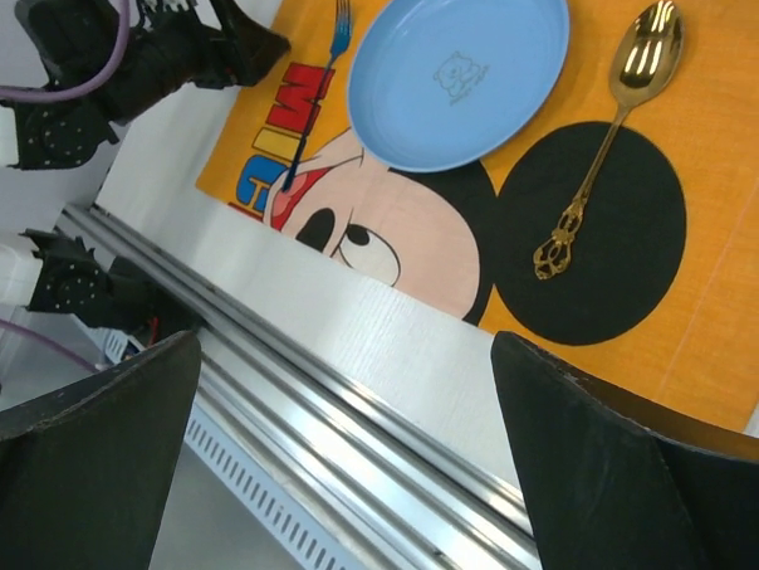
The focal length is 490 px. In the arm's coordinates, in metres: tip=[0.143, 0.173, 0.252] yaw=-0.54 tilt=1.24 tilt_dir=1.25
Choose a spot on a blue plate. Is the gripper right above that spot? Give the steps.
Blue plate: at (459, 61)
Where the gripper would land: (529, 388)
Gap right in the picture ≈ -0.031 m
Gap up in the picture ≈ 0.282 m
Picture right, in the arm's axes = (cos(yaw), sin(yaw)) = (cos(-0.54), sin(-0.54)) = (0.858, -0.514)
Picture up, in the arm's axes = (-sin(yaw), cos(yaw)) = (0.514, 0.858)
Move = gap right × picture right + gap up × picture up = -0.031 × (0.858, -0.514) + 0.282 × (0.514, 0.858) = (0.118, 0.258) m
Target = tip + move = (0.143, 0.173) + (0.118, 0.258) = (0.261, 0.431) m
Length of the move = √(0.118² + 0.258²) = 0.284 m
Lined up (within 0.02 m)? 0.284 ≥ 0.02, so no
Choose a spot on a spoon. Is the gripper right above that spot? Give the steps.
Spoon: at (649, 53)
Where the gripper would land: (529, 388)
Gap right in the picture ≈ 0.108 m
Gap up in the picture ≈ 0.216 m
Picture right, in the arm's axes = (cos(yaw), sin(yaw)) = (cos(-0.54), sin(-0.54)) = (0.858, -0.514)
Picture up, in the arm's axes = (-sin(yaw), cos(yaw)) = (0.514, 0.858)
Move = gap right × picture right + gap up × picture up = 0.108 × (0.858, -0.514) + 0.216 × (0.514, 0.858) = (0.204, 0.130) m
Target = tip + move = (0.143, 0.173) + (0.204, 0.130) = (0.347, 0.303) m
Length of the move = √(0.204² + 0.130²) = 0.242 m
Lined up (within 0.02 m)? 0.242 ≥ 0.02, so no
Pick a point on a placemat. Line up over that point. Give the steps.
Placemat: at (651, 308)
Where the gripper would land: (529, 388)
Gap right in the picture ≈ 0.083 m
Gap up in the picture ≈ 0.047 m
Picture right, in the arm's axes = (cos(yaw), sin(yaw)) = (cos(-0.54), sin(-0.54)) = (0.858, -0.514)
Picture up, in the arm's axes = (-sin(yaw), cos(yaw)) = (0.514, 0.858)
Move = gap right × picture right + gap up × picture up = 0.083 × (0.858, -0.514) + 0.047 × (0.514, 0.858) = (0.095, -0.002) m
Target = tip + move = (0.143, 0.173) + (0.095, -0.002) = (0.238, 0.171) m
Length of the move = √(0.095² + (-0.002)²) = 0.095 m
Lined up before the move (within 0.02 m)? 0.095 ≥ 0.02, so no
